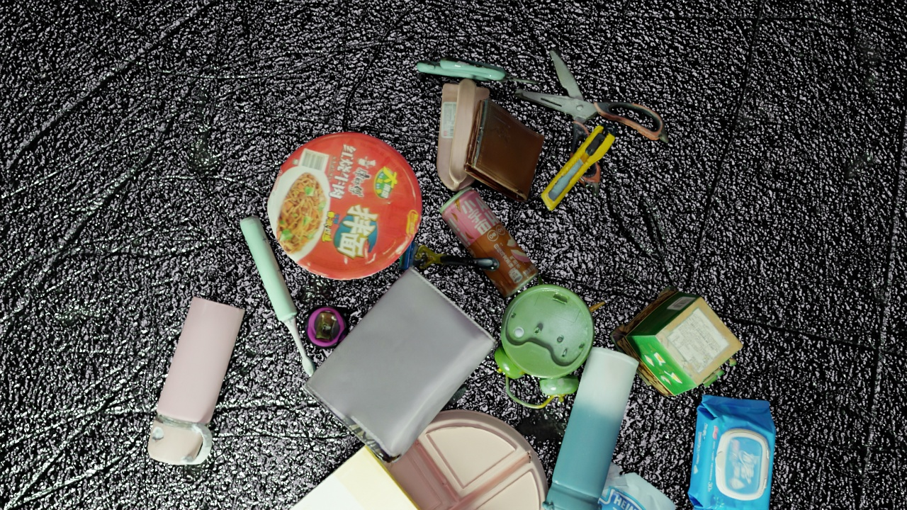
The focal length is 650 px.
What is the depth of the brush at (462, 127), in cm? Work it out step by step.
Edges: (467, 79), (455, 191)
Physical size across the line of sight ≈ 15.0 cm
Size in the image = √((467 - 455)² + (191 - 79)²) = 113 px
Distance = focal length · physical size / size in the image = 650 · 15.0 / 113 = 86.3 cm
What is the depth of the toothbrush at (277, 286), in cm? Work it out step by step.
Edges: (247, 217), (311, 375)
Physical size across the line of sight ≈ 22.2 cm
Size in the image = √((311 - 247)² + (375 - 217)²) = 170 px
Distance = focal length · physical size / size in the image = 650 · 22.2 / 170 = 84.9 cm
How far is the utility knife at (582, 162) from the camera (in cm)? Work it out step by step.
Edges: (611, 128), (546, 206)
Physical size across the line of sight ≈ 13.8 cm
Size in the image = √((611 - 546)² + (206 - 128)²) = 102 px
Distance = focal length · physical size / size in the image = 650 · 13.8 / 102 = 87.9 cm
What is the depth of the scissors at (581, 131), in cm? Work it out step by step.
Edges: (518, 89), (597, 191)
Physical size across the line of sight ≈ 18.2 cm
Size in the image = √((597 - 518)² + (191 - 89)²) = 129 px
Distance = focal length · physical size / size in the image = 650 · 18.2 / 129 = 91.7 cm
